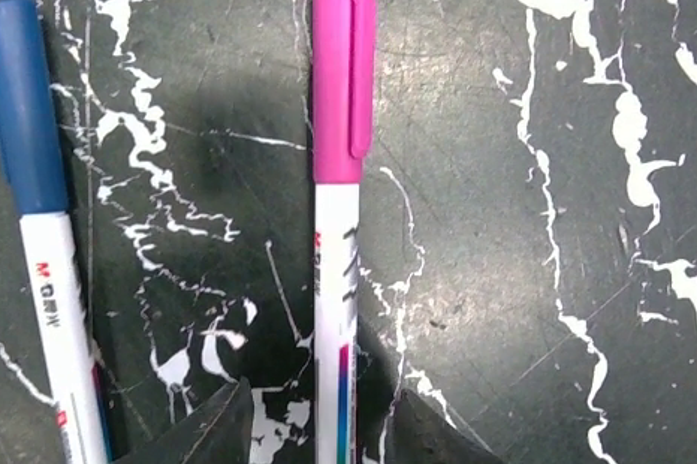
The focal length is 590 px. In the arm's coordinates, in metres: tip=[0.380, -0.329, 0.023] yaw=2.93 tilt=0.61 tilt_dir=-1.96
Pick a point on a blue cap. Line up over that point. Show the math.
Blue cap: pixel (9, 36)
Spot straight below the gripper: (319, 395)
Error right in the image ≈ -0.062 m
Error up in the image ≈ 0.082 m
Image right, in the arm's axes = (cos(yaw), sin(yaw)) = (cos(2.93), sin(2.93)) = (-0.978, 0.210)
Image up, in the arm's axes = (-sin(yaw), cos(yaw)) = (-0.210, -0.978)
Move = error right × image right + error up × image up = -0.062 × (-0.978, 0.210) + 0.082 × (-0.210, -0.978) = (0.043, -0.093) m
New position = tip + move = (0.380, -0.329) + (0.043, -0.093) = (0.423, -0.422) m
Distance to move = √(0.043² + (-0.093)²) = 0.102 m
Lined up to begin with (within 0.02 m)? 0.102 ≥ 0.02, so no
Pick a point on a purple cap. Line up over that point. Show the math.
Purple cap: pixel (344, 14)
Spot straight below the gripper: (319, 395)
Error right in the image ≈ 0.006 m
Error up in the image ≈ 0.087 m
Image right, in the arm's axes = (cos(yaw), sin(yaw)) = (cos(2.93), sin(2.93)) = (-0.978, 0.210)
Image up, in the arm's axes = (-sin(yaw), cos(yaw)) = (-0.210, -0.978)
Move = error right × image right + error up × image up = 0.006 × (-0.978, 0.210) + 0.087 × (-0.210, -0.978) = (-0.024, -0.084) m
New position = tip + move = (0.380, -0.329) + (-0.024, -0.084) = (0.356, -0.413) m
Distance to move = √((-0.024)² + (-0.084)²) = 0.087 m
Lined up to begin with (within 0.02 m)? 0.087 ≥ 0.02, so no
